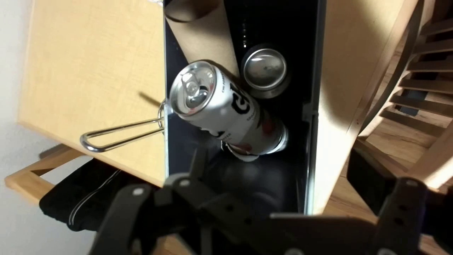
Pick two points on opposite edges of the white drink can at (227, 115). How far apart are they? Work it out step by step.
True size ~ 5.6 cm
Opposite edges: (214, 136), (244, 91)
Size in the image = sqrt((244 - 214)**2 + (136 - 91)**2) = 54 px
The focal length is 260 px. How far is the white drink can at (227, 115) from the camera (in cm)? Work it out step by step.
Distance from the camera = focal length * true size / size in the image = 260 * 5.6 / 54 = 27.0 cm
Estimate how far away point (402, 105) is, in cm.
65.0
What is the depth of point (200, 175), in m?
0.127
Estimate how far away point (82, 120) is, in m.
0.717
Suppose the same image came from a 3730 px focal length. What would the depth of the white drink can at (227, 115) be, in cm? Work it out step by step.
Distance from the camera = focal length * true size / size in the image = 3730 * 5.6 / 54 = 386.8 cm
